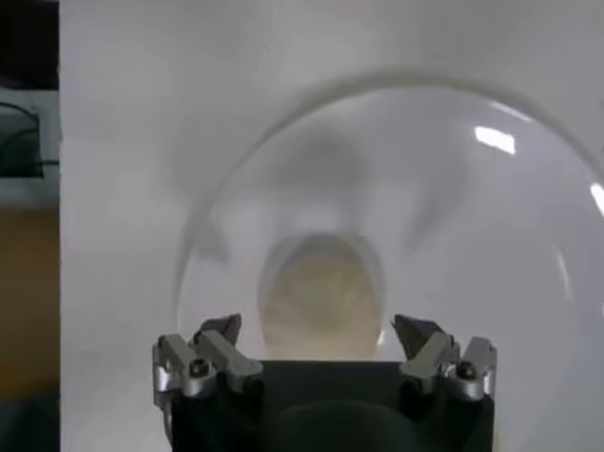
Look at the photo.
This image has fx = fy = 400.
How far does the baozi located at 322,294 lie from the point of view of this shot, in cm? Approx. 28 centimeters
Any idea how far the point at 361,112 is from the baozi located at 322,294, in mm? Approx. 127 millimeters
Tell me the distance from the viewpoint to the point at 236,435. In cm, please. Approx. 12 centimeters
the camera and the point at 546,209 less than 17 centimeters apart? No
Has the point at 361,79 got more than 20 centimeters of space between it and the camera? Yes
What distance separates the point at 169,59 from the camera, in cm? Approx. 28 centimeters
